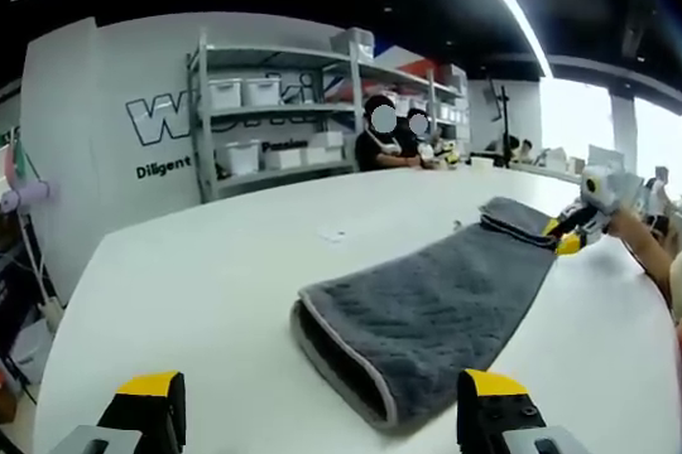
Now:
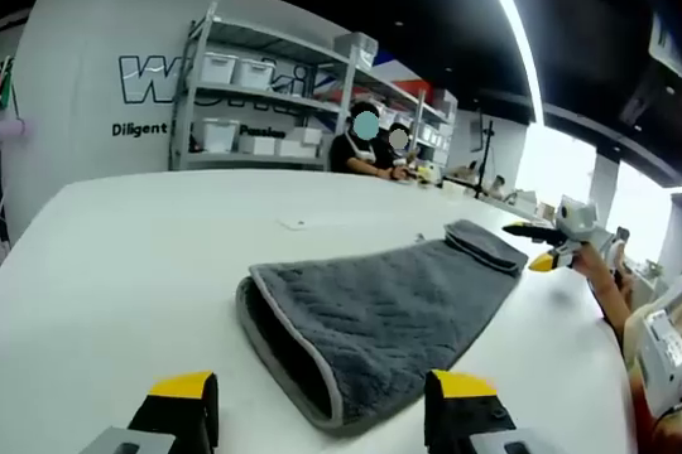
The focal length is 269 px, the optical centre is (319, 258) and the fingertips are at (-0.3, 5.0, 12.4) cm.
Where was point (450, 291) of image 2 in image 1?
[491, 277]
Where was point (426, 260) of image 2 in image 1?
[465, 248]
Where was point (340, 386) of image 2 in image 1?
[392, 390]
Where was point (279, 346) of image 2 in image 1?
[335, 360]
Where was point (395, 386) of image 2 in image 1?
[444, 383]
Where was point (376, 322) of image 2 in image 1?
[423, 322]
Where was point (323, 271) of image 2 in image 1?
[369, 280]
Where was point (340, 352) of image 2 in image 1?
[389, 359]
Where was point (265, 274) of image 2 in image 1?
[314, 294]
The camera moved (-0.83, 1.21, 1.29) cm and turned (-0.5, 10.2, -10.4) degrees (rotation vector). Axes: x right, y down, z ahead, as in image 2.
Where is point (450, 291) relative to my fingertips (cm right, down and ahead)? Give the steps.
Match in image 1: (491, 277)
Lens distortion: too large to triangulate
Depth: about 28.3 cm
Right of the camera: about 15.2 cm
Down from the camera: about 3.8 cm
Offset = (right, down, depth) - fingertips = (15.2, 3.8, 28.3) - (-0.3, 5.0, 12.4) = (15.5, -1.2, 15.9) cm
Between the fingers? no
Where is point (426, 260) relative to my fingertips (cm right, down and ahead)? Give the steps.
Match in image 1: (465, 248)
Lens distortion: too large to triangulate
Depth: about 34.4 cm
Right of the camera: about 14.5 cm
Down from the camera: about 0.2 cm
Offset = (right, down, depth) - fingertips = (14.5, 0.2, 34.4) - (-0.3, 5.0, 12.4) = (14.8, -4.8, 22.0) cm
Between the fingers? no
